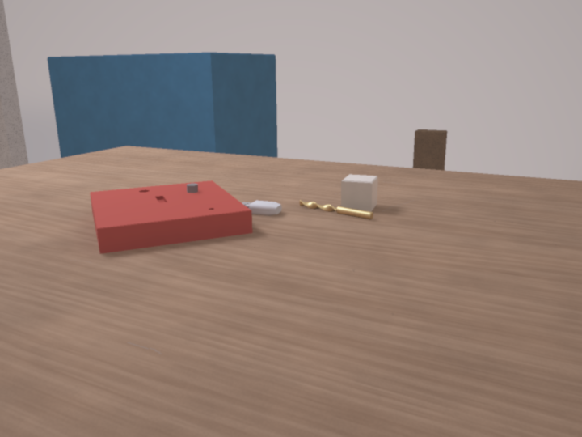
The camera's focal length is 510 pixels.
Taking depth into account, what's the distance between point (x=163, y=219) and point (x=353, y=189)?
Around 16.6 cm
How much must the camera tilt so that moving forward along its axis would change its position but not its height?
Around 16°
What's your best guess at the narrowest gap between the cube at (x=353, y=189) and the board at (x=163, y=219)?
Around 9.2 cm
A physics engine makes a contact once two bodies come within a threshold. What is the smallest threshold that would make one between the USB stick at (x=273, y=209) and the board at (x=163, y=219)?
Around 0.7 cm
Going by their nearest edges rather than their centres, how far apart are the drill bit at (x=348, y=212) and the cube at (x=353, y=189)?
Around 0.7 cm
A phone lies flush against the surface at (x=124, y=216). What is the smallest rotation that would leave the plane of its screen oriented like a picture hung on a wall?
Around 90°
